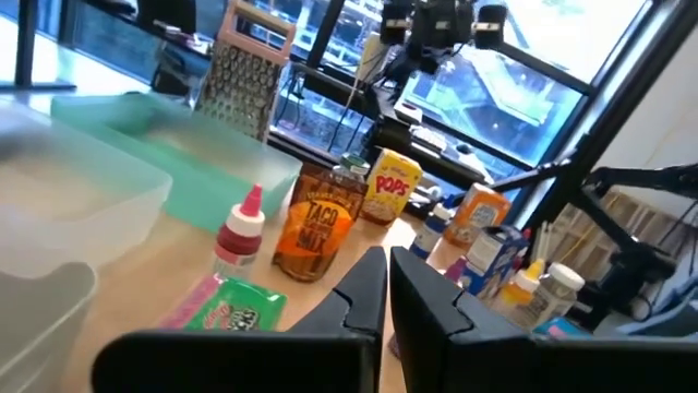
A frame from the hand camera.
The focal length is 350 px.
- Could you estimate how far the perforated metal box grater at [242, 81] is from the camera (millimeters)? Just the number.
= 585
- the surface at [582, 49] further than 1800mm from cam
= yes
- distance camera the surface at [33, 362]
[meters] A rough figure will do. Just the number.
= 0.15
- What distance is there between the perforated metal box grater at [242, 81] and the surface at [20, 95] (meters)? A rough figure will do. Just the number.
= 2.70
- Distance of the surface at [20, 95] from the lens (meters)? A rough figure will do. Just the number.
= 2.31
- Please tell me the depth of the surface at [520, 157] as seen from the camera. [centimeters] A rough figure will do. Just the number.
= 339
